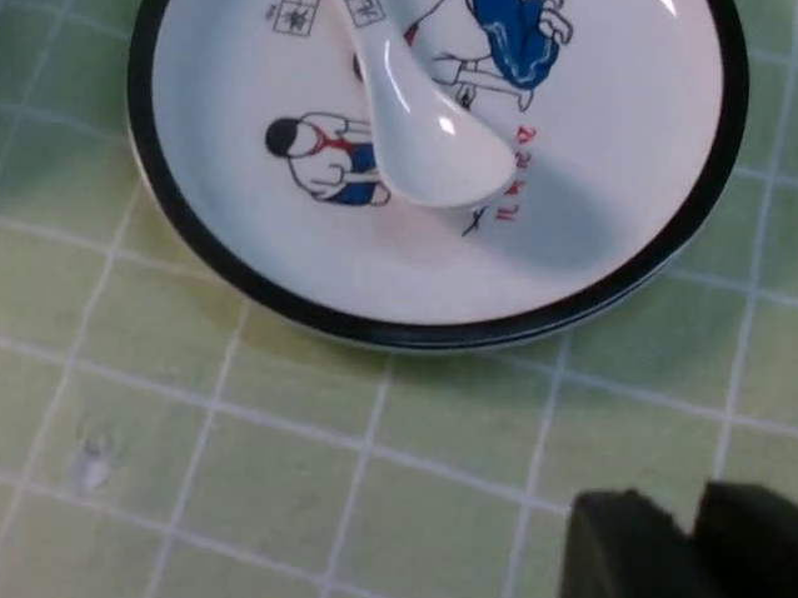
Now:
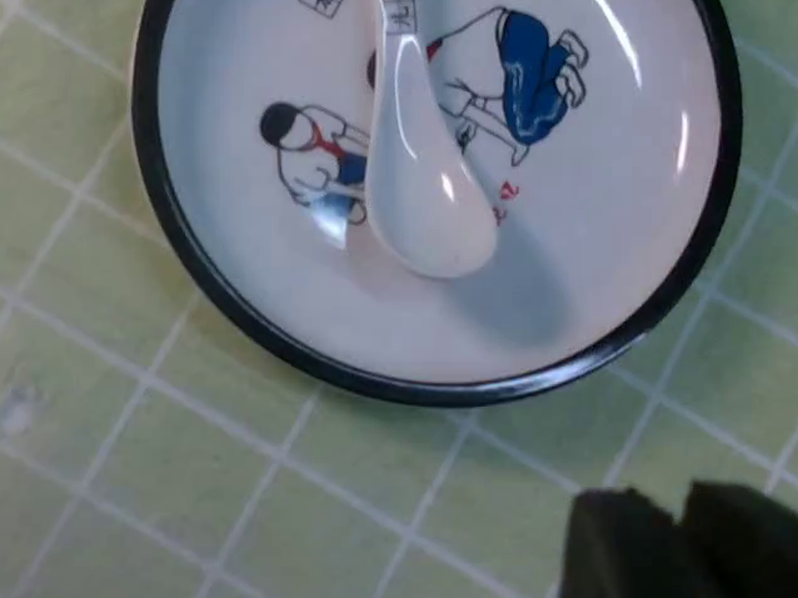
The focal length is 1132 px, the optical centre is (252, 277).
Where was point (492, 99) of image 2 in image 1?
[481, 59]
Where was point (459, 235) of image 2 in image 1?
[475, 170]
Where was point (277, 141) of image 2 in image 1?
[285, 153]
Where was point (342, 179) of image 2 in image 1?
[356, 169]
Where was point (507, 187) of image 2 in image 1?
[522, 131]
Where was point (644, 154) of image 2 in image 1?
[649, 63]
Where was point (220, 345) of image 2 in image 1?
[278, 354]
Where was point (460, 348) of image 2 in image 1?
[518, 288]
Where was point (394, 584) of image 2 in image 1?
[525, 552]
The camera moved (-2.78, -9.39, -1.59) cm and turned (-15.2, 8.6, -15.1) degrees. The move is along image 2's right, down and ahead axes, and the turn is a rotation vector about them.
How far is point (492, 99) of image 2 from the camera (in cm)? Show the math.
Same point in image 1: (481, 59)
Lens distortion: small
With the camera's turn undone = (481, 59) rotated by (15.2, -8.6, 15.1) degrees = (413, -213)
Shift in y = -213 − 99 = -312 px
Pixels from centre = -213 − 277 = -490 px
Depth = (focal length × move down − pixels from centre × move ahead) ÷ shift = (1132 × (-9.39) − (-490) × (-1.59)) ÷ (-312) = (-10629.48 − 779.1) ÷ (-312) = -11408.58 ÷ (-312) = 36.6 cm
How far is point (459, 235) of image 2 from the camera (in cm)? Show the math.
Same point in image 1: (475, 170)
Lens distortion: small
With the camera's turn undone = (475, 170) rotated by (15.2, -8.6, 15.1) degrees = (372, -96)
Shift in y = -96 − 235 = -331 px
Pixels from centre = -96 − 277 = -373 px
Depth = (focal length × move down − pixels from centre × move ahead) ÷ shift = (1132 × (-9.39) − (-373) × (-1.59)) ÷ (-331) = (-10629.48 − 593.07) ÷ (-331) = -11222.55 ÷ (-331) = 33.9 cm
